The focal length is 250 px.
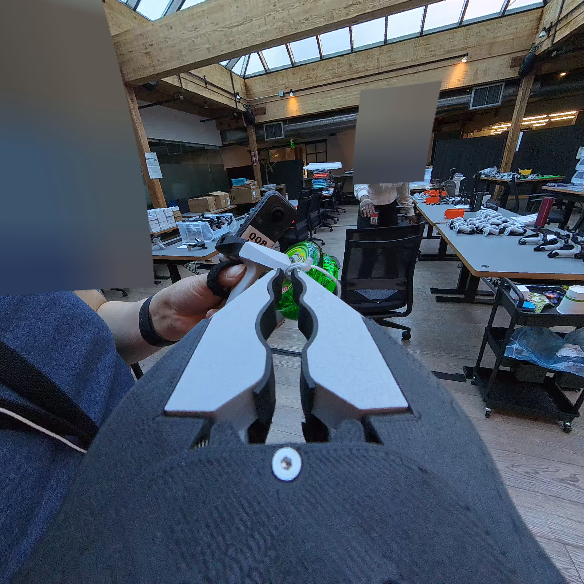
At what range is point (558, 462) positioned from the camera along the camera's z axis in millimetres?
1141

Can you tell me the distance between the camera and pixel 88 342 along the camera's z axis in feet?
0.821

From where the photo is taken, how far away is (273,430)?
1419 millimetres

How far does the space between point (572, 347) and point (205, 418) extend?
1642 millimetres

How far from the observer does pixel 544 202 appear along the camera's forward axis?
1806mm

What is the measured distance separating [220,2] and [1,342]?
4.910m

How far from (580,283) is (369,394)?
5.797 ft

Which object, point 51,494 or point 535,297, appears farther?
point 535,297

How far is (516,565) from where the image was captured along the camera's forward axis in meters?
0.040

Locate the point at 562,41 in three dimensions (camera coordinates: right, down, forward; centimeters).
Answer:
(496.4, -458.6, 455.1)

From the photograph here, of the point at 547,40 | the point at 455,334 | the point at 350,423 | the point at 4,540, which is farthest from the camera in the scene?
the point at 547,40

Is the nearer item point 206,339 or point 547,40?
point 206,339

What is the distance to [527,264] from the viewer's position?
1.304 m

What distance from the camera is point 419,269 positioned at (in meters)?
3.304

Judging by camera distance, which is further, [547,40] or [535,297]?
[547,40]

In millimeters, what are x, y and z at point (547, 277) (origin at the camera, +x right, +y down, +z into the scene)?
(1237, -67, 1203)

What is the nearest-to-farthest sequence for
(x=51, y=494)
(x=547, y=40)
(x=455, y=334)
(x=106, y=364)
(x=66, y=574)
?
(x=66, y=574) → (x=51, y=494) → (x=106, y=364) → (x=455, y=334) → (x=547, y=40)

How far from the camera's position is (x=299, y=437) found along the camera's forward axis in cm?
136.3

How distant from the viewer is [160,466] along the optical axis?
5.0cm

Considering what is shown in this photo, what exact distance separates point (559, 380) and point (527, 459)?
0.399 metres

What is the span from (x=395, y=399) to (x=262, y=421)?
39 mm

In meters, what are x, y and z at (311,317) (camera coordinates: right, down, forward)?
(0.008, 0.010, 0.098)

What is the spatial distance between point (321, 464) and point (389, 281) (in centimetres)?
171.4
